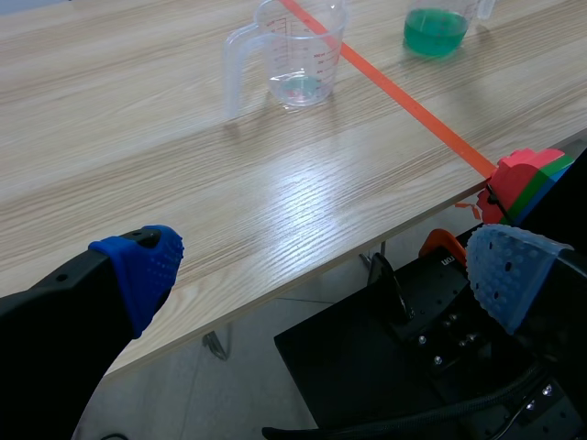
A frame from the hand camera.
**Question:** From where the camera stands, is the spot at (288, 135) or the spot at (408, 346) closer? Answer in a sentence.
**Answer:** I'd say the spot at (288, 135).

**Question:** From where the camera stands, is the spot at (359, 84) or the spot at (322, 203) closer? Answer in a sentence.
**Answer:** I'd say the spot at (322, 203).

**Question:** From where the camera stands, is the spot at (446, 304) or the spot at (151, 277) closer? Answer in a sentence.
**Answer:** I'd say the spot at (151, 277).

